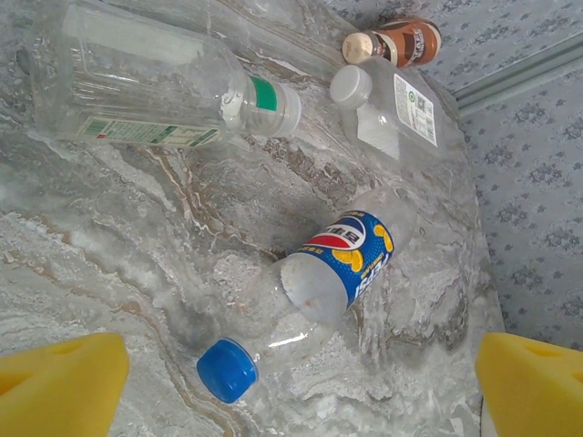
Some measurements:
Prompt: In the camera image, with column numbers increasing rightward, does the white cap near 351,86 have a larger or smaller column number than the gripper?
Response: larger

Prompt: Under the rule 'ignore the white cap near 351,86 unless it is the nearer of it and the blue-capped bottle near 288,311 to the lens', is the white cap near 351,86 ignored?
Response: yes

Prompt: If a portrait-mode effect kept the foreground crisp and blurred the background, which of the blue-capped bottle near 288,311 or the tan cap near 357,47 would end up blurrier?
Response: the tan cap

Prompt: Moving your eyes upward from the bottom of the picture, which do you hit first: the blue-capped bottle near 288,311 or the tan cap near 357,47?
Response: the blue-capped bottle

